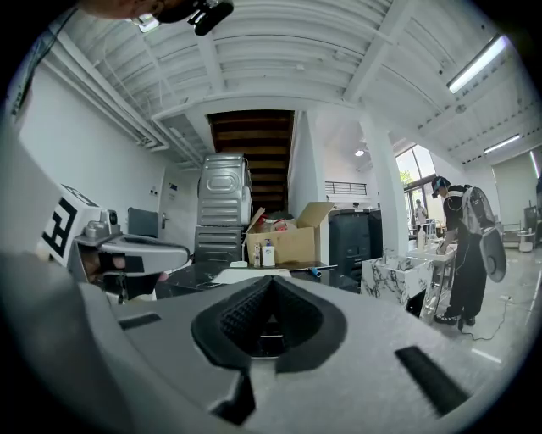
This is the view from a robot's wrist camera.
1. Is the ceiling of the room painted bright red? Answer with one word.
No
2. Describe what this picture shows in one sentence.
A fisheye view past a gripper's dark jaws shows a white-walled room with an open cardboard box, stacked silver cases, and a person in dark clothes standing on the right.
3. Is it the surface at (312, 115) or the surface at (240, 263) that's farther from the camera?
surface at (312, 115)
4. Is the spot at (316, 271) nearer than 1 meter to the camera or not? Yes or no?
yes
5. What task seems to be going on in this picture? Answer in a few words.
Using grippers at a table
